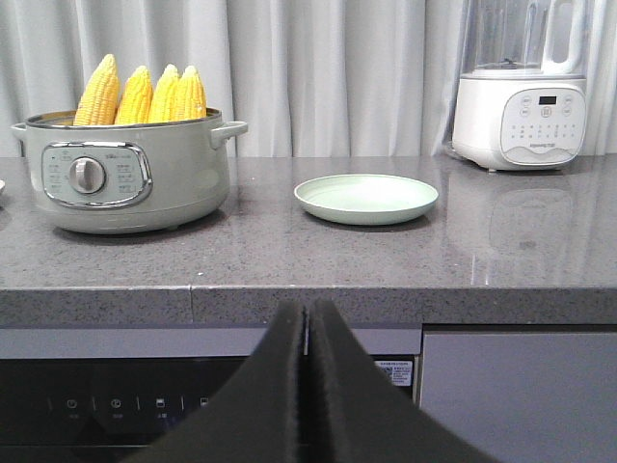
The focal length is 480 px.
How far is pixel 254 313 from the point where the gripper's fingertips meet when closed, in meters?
0.353

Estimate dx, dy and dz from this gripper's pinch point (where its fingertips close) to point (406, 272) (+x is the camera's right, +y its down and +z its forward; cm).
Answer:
(9.8, 2.5, 36.3)

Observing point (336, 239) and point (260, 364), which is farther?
point (336, 239)

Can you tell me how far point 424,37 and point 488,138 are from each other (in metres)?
0.277

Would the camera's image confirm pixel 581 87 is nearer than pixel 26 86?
Yes

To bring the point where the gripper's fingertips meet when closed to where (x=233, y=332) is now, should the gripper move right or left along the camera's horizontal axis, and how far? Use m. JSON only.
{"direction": "left", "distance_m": 0.076}

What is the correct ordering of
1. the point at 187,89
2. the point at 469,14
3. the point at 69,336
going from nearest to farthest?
the point at 69,336, the point at 187,89, the point at 469,14

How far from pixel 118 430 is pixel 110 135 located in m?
0.321

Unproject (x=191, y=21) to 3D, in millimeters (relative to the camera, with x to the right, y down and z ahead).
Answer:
(-239, -399, 977)

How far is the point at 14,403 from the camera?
0.515 metres

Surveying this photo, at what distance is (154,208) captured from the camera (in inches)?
21.78

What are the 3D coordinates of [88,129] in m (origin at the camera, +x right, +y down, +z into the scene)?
(-0.238, -0.096, 0.520)

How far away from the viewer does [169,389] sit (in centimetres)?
50.9

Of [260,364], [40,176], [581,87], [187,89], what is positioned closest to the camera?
[260,364]

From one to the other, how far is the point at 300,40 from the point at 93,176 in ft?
2.012

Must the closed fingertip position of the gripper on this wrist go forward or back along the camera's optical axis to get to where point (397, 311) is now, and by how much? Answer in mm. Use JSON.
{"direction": "forward", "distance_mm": 342}

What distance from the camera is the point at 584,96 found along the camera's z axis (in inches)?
32.77

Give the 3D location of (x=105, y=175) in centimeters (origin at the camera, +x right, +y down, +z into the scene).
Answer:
(-22.1, -4.7, 52.4)

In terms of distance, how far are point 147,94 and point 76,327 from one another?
0.365 meters

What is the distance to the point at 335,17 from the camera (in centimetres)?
96.2

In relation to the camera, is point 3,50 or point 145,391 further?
point 3,50

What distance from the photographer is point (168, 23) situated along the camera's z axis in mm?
988

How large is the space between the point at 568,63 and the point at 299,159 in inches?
20.95

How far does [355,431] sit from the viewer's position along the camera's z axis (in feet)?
0.216

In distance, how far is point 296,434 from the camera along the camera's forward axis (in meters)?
0.067

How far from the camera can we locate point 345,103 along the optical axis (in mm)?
1020

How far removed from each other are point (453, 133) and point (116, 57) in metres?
0.721
